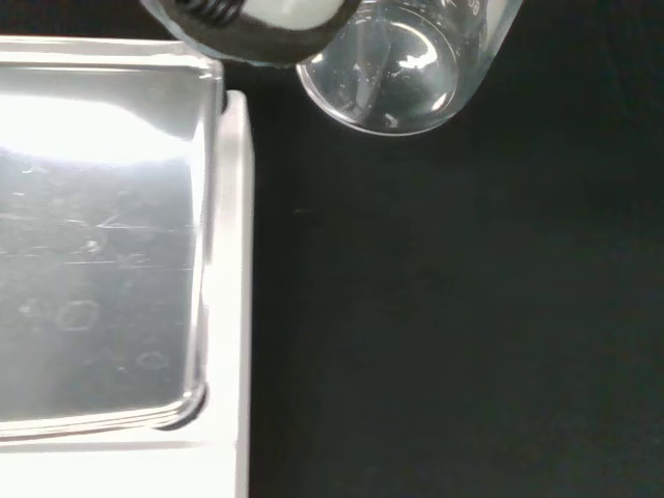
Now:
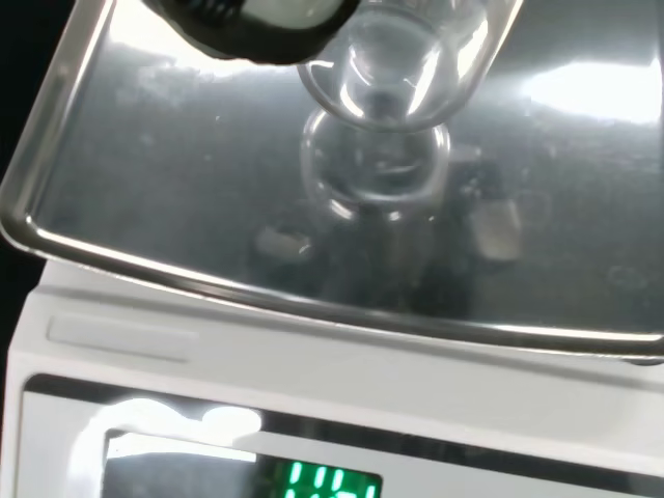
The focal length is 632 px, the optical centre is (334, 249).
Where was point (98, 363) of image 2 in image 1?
out of view
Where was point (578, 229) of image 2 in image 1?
[117, 327]
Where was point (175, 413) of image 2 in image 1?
out of view
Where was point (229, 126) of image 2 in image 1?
out of view
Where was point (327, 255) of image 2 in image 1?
out of view
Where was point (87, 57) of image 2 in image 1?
out of view
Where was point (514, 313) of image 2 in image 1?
[53, 408]
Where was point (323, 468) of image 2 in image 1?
out of view
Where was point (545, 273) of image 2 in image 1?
[85, 369]
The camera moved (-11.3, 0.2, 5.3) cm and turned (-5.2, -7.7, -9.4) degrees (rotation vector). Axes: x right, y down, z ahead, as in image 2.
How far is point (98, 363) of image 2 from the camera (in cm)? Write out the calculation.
Same point in image 1: out of view, so can't triangulate
Depth ≈ 17.6 cm
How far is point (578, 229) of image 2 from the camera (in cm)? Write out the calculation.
Same point in image 1: (117, 327)
Lens distortion: small
With the camera's turn undone = (117, 327) rotated by (5.2, 7.7, 9.4) degrees = (204, 240)
Parallax in x = 204 − 578 = -374 px
Pixels from centre = 204 − 334 = -130 px
Depth = (focal length × move right − pixels from centre × move ahead) ÷ parallax = (632 × (-11.3) − (-130) × 5.3) ÷ (-374) = (-7141.6 − (-689)) ÷ (-374) = -6452.6 ÷ (-374) = 17.3 cm
